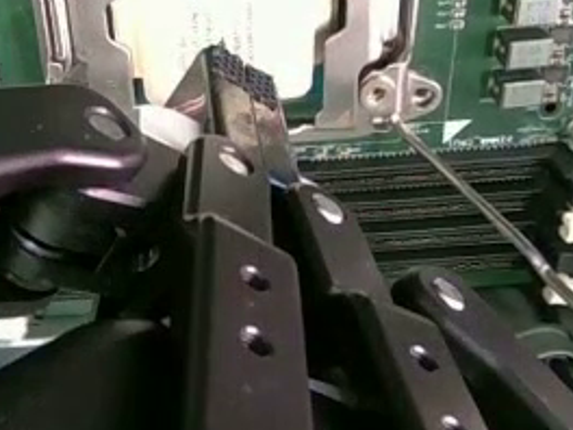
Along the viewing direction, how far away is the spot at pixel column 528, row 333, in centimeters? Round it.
24cm.

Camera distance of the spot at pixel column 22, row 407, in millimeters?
73mm.

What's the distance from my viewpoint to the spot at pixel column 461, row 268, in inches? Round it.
10in.

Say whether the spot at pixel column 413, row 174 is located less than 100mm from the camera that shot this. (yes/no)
No.

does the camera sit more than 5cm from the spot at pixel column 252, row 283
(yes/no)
Yes.

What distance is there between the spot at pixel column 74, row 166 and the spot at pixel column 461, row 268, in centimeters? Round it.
16cm.

